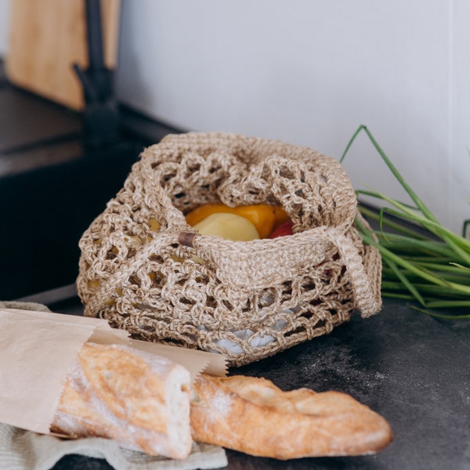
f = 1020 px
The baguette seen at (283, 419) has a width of 5.8 centimetres.
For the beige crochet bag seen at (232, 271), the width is 29.6 centimetres.
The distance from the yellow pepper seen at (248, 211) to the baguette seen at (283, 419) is 28.7 centimetres.
